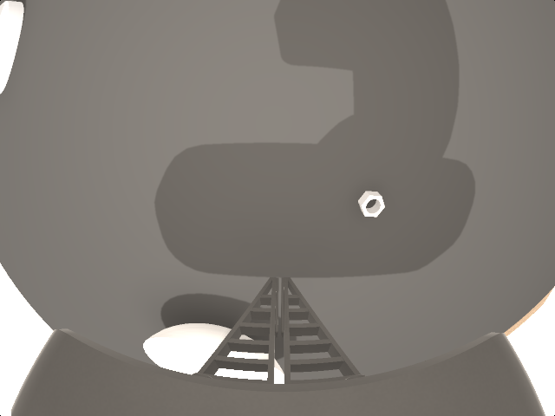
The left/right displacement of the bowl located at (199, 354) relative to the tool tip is 7 cm left.
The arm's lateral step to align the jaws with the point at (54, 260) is 22 cm left.
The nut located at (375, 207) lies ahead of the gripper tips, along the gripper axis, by 1 cm.
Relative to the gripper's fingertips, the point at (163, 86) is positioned 5 cm left, 8 cm up and 1 cm forward.
